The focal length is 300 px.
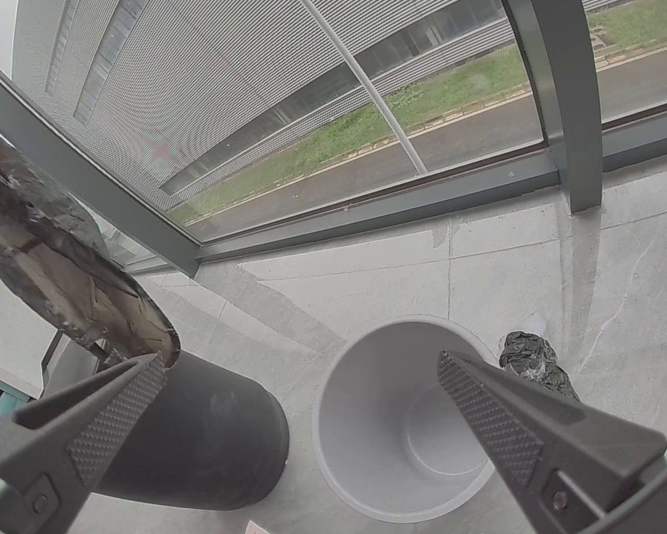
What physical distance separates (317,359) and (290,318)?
0.167 metres

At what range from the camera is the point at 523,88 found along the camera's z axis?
455 millimetres

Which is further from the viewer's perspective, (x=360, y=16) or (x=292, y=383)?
(x=292, y=383)

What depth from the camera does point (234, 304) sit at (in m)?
1.036

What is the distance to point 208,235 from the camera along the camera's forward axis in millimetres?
1250

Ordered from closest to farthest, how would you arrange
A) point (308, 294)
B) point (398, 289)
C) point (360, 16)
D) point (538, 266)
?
point (360, 16), point (538, 266), point (398, 289), point (308, 294)

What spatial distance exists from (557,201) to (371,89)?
44.4 centimetres

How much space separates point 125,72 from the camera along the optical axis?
1.788ft

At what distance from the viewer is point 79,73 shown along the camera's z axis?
54.5cm

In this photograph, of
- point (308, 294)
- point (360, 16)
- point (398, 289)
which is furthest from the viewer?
point (308, 294)

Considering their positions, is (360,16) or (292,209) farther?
(292,209)

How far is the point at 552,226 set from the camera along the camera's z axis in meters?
0.516

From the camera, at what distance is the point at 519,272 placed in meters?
0.526

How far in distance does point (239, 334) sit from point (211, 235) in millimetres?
537

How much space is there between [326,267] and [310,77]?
0.505 m

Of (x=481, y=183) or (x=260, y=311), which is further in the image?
(x=260, y=311)

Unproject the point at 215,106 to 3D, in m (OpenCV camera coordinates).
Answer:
(-0.288, -0.390, 0.621)

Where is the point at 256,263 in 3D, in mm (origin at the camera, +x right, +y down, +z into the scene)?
(-286, -9, 1088)

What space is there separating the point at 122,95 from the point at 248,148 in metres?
0.410

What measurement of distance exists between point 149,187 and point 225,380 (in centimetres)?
83.2

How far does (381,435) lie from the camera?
45.4 cm

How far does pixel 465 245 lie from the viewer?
0.624 m

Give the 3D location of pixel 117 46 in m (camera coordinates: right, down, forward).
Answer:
(-0.522, -0.522, 0.475)
